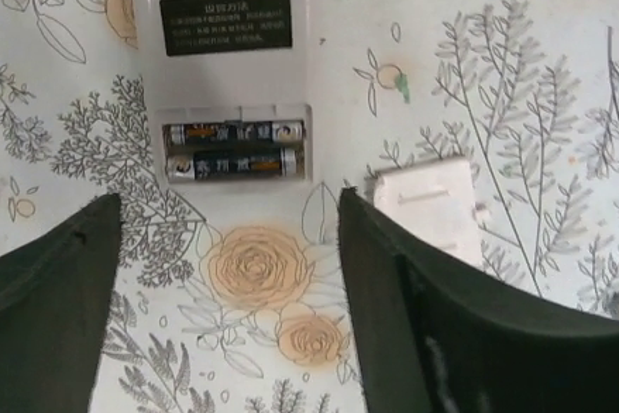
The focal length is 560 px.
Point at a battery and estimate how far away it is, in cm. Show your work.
Location: (213, 164)
Edge pixels: (166, 167), (296, 161)
Size in the image = √((296 − 166)² + (167 − 161)²) = 130 px
Real size ≈ 4.2 cm
Depth = focal length × real size ÷ size in the image = 560 × 4.2 ÷ 130 = 18.1 cm
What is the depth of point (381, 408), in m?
0.11
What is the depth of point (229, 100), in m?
0.17
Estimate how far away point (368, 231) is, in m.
0.12
